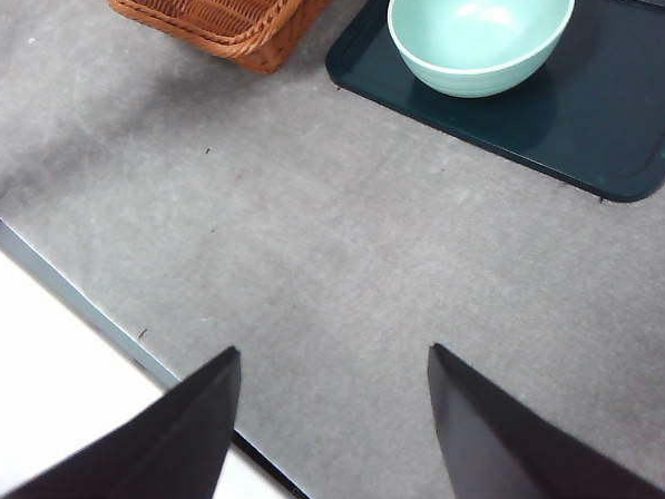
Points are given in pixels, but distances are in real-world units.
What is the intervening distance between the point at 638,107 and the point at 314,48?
0.257 metres

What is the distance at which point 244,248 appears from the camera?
37.9cm

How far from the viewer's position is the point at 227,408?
11.0 cm

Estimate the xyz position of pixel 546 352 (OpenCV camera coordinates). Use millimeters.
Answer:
(125, 60, 297)

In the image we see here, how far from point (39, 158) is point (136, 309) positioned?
0.207 meters

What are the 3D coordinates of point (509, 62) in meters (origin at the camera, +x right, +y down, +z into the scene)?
(0.109, -0.115, 0.308)

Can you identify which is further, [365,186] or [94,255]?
[94,255]

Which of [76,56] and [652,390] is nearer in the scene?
[652,390]

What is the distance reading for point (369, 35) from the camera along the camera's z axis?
0.426 meters

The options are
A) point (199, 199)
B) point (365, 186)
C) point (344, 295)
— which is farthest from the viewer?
point (199, 199)

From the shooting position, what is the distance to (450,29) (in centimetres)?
38.9

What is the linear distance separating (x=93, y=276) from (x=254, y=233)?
0.140 m

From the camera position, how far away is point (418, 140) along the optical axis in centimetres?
37.6

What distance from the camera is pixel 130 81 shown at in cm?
48.5

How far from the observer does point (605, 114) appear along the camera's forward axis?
0.339m

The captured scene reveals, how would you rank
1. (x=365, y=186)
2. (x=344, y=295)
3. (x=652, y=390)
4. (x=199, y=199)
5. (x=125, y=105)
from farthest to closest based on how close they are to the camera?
1. (x=125, y=105)
2. (x=199, y=199)
3. (x=365, y=186)
4. (x=344, y=295)
5. (x=652, y=390)

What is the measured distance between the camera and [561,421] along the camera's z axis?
28.1cm

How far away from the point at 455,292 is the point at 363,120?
0.158 m

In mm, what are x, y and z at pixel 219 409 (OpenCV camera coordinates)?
(-23, 33, 104)

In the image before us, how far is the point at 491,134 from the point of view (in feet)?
1.171

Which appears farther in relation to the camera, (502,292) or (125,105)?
(125,105)

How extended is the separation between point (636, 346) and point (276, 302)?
0.223m

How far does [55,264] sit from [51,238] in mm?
27
